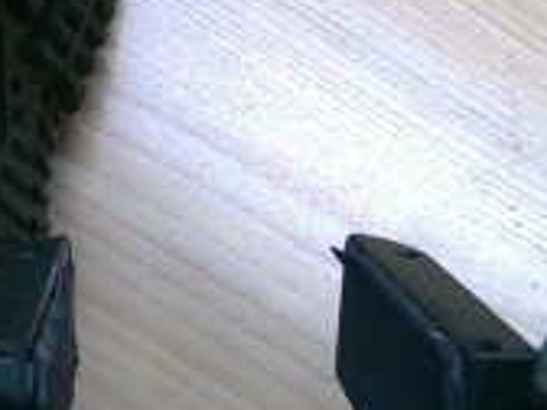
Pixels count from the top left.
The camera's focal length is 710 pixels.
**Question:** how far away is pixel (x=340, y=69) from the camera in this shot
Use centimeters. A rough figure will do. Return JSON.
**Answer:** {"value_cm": 20}

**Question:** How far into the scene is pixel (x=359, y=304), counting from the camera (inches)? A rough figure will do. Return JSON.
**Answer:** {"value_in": 4}

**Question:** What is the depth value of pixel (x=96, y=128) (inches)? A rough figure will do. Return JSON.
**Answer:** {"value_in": 7}

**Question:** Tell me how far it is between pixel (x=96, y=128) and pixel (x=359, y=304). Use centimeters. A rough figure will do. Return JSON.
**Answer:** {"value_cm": 11}

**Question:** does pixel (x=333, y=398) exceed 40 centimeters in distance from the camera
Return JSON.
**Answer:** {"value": false}

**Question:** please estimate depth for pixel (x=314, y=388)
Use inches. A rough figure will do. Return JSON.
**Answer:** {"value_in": 7}

